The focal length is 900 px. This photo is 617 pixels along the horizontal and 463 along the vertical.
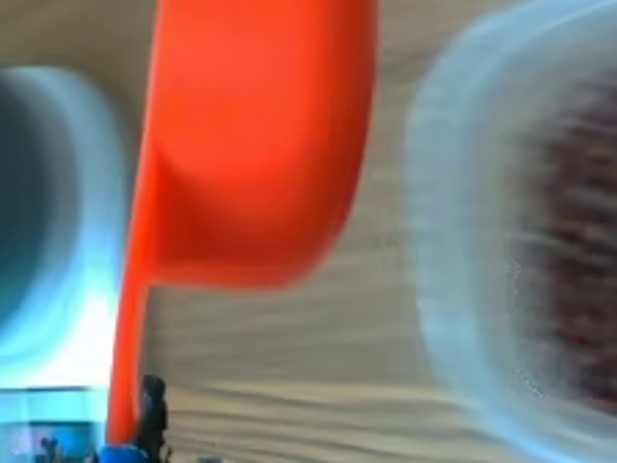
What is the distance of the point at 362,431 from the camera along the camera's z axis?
0.330 m

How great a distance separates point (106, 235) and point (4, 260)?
0.053 metres

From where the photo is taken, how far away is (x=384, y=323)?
329mm

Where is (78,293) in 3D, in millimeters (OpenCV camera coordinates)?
(-103, 28, 390)

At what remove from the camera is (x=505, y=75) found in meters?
0.236

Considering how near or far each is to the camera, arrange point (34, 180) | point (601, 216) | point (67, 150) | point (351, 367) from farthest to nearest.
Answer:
point (67, 150), point (34, 180), point (351, 367), point (601, 216)

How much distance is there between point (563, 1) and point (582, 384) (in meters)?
0.095

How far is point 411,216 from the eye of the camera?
1.071 feet

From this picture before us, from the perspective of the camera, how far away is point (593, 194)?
25.0 cm

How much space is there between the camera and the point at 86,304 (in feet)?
1.269

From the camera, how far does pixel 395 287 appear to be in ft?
1.076

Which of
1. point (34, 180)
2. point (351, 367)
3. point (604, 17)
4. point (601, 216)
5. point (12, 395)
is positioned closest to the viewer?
point (604, 17)

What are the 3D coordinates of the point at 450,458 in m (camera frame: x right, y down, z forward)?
(0.045, 0.074, 0.310)

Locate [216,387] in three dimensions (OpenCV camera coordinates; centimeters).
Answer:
(-3.9, 6.4, 37.1)

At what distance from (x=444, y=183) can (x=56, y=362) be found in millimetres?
229

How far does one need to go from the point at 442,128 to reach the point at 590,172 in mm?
44

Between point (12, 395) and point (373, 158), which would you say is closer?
point (373, 158)

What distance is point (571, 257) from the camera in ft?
0.817

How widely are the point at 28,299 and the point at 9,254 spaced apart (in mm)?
34

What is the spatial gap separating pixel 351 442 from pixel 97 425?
4.54 inches

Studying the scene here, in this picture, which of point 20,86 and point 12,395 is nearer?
point 20,86

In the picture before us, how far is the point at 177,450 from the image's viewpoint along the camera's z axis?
1.249 ft

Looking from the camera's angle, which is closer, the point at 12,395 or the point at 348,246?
the point at 348,246
